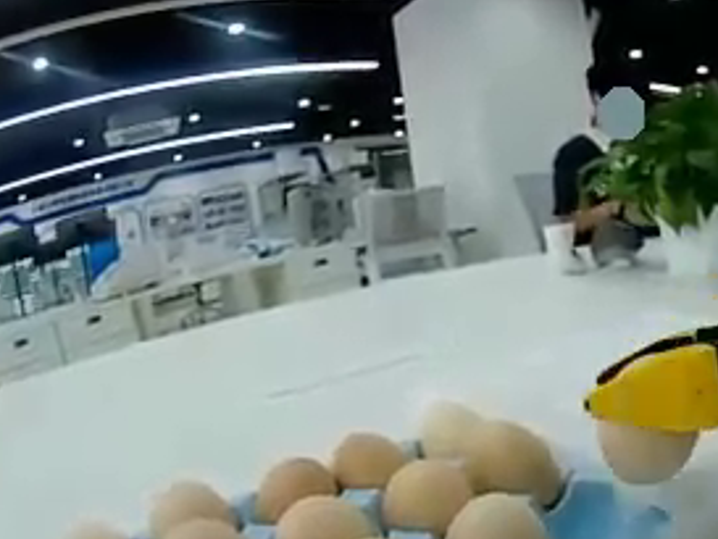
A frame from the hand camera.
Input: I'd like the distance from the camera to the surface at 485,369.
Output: 1.6 ft.
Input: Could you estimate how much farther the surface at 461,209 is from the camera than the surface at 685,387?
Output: 12.1 ft.
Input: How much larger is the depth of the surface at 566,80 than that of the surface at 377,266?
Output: 2.0 ft.
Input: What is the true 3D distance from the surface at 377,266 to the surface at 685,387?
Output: 9.5 ft.
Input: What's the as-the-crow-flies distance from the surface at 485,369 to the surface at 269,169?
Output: 20.2 ft.
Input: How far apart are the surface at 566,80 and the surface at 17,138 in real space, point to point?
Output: 17.9 ft.
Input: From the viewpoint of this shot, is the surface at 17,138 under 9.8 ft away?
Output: Nope.
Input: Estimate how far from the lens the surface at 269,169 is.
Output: 21.0 ft.
